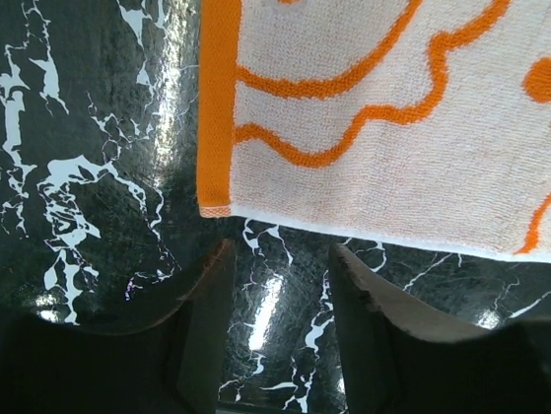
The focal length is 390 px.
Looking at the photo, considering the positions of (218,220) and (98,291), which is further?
(98,291)

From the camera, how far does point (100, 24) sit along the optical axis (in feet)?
0.461

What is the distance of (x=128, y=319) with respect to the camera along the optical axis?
0.073 meters

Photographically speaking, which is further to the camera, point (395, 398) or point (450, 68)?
point (450, 68)

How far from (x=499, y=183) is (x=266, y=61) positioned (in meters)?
0.118

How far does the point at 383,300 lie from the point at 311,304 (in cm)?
12.8

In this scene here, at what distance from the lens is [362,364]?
0.281ft

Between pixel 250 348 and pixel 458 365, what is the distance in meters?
0.199

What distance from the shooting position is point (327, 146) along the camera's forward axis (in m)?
0.162

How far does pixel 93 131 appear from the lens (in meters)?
0.162

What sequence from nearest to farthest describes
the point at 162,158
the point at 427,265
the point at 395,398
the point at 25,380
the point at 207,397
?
1. the point at 25,380
2. the point at 395,398
3. the point at 207,397
4. the point at 162,158
5. the point at 427,265

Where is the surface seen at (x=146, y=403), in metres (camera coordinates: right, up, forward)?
(-0.020, -0.031, 0.061)

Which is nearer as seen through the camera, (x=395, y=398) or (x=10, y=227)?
(x=395, y=398)

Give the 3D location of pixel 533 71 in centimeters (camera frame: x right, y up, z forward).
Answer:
(10.1, 5.3, 14.5)

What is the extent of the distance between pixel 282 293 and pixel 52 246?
0.388 feet

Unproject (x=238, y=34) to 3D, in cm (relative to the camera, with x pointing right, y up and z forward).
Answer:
(-1.4, 6.4, 14.1)

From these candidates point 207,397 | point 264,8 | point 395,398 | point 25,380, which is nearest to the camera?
point 25,380

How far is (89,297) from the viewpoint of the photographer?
0.209m

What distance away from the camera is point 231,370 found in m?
0.241

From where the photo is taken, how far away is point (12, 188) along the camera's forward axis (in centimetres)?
17.5

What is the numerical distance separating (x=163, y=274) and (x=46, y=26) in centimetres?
12.1

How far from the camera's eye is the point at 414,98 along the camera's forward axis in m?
0.153

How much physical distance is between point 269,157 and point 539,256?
0.479 feet
